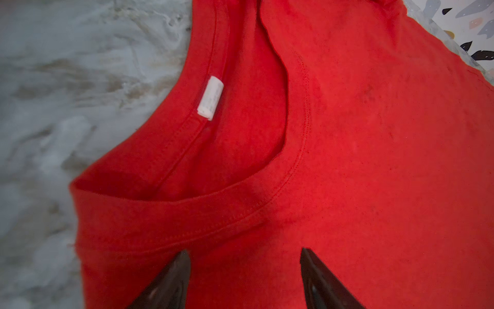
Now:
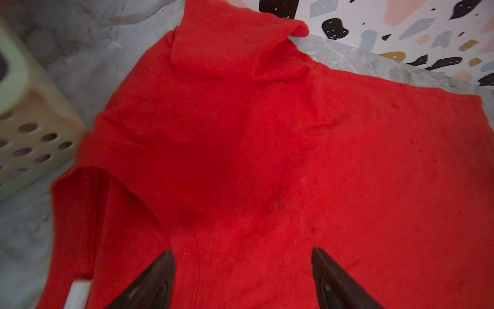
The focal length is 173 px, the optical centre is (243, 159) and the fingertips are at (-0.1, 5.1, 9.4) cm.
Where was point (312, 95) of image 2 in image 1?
[394, 26]
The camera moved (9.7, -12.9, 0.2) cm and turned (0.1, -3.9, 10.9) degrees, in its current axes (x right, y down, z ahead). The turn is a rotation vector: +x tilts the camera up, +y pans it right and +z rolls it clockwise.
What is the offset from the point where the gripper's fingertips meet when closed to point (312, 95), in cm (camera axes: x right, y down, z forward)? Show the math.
In image 1: (394, 26)
Lens distortion: small
Corrected for the turn = (394, 26) rotated by (-0.1, 3.9, -10.9) degrees = (385, -10)
Shift in y = -10 - 95 = -105 px
Pixels from centre = -10 - 159 = -169 px
Depth = (focal length * move down - pixels from centre * move ahead) / shift = (173 * (-12.9) - (-169) * 0.2) / (-105) = (-2231.7 - (-33.8)) / (-105) = -2197.9 / (-105) = 20.9 cm
Right of the camera ~ 8.3 cm
Down from the camera ~ -7.3 cm
Offset = (right, down, depth) - fingertips = (8.3, -7.3, 20.9) - (-0.1, 5.1, 9.4) = (8.4, -12.4, 11.5) cm
Between the fingers? no
